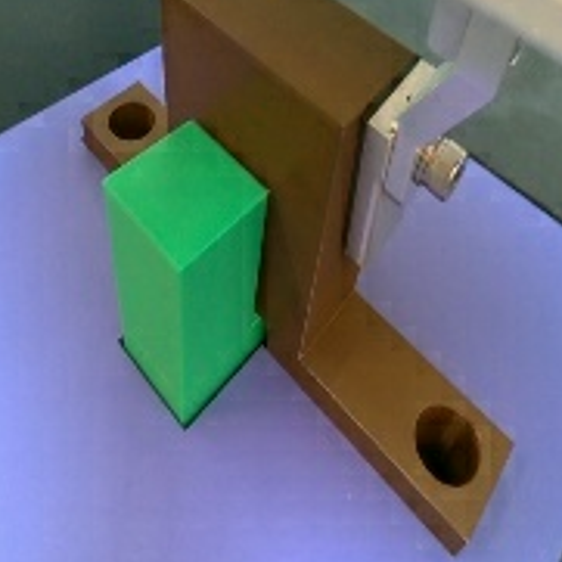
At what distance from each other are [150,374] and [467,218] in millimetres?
143

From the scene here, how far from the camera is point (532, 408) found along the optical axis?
0.557 ft

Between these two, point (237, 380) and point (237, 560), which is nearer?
point (237, 560)

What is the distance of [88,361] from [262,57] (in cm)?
9.3

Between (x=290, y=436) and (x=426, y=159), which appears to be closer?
(x=426, y=159)

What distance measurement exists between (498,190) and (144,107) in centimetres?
16.2

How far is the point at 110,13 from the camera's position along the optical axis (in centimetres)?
29.8

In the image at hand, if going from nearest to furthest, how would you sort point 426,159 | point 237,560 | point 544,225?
point 426,159
point 237,560
point 544,225

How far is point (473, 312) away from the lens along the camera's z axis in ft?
0.614

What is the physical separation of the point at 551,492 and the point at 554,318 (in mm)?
57

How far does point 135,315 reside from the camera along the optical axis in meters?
0.138

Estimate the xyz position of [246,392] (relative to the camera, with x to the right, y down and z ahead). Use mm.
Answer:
(-11, 27, 157)

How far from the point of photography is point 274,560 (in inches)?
5.27

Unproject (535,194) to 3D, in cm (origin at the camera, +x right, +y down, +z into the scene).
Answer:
(15.6, -4.0, 30.1)

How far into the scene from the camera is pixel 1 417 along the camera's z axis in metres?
0.140

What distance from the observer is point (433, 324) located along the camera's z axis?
0.597 ft

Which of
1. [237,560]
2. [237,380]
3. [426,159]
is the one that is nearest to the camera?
[426,159]

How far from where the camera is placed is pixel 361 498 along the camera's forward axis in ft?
0.479

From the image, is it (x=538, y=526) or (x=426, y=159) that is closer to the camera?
(x=426, y=159)

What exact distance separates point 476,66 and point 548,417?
11.4 centimetres

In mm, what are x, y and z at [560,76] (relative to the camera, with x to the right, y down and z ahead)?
(169, -93, 294)

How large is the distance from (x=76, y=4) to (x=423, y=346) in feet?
0.810

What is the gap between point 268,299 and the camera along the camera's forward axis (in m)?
0.148
